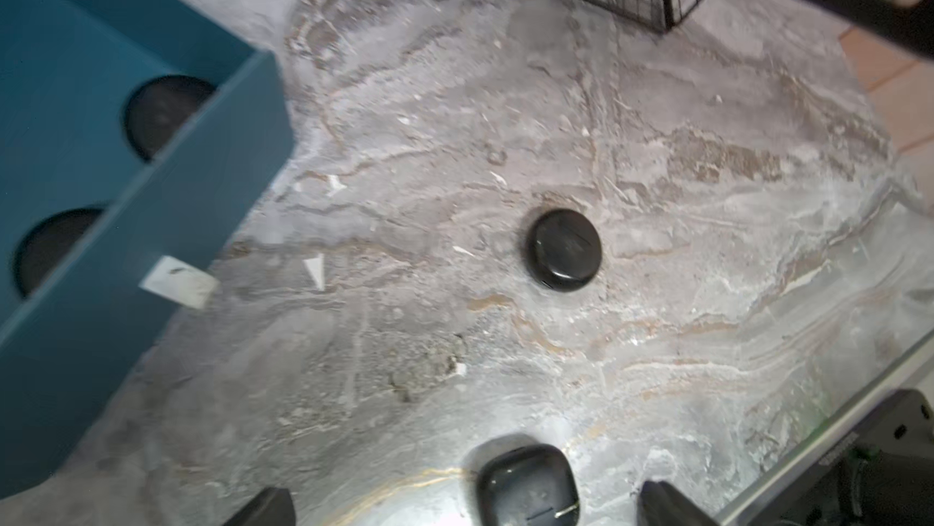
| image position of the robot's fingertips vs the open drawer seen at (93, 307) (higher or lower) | lower |
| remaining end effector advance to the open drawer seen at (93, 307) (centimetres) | 4.6 |
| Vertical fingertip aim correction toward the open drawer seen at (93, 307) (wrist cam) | up |
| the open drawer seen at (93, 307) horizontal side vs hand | left |
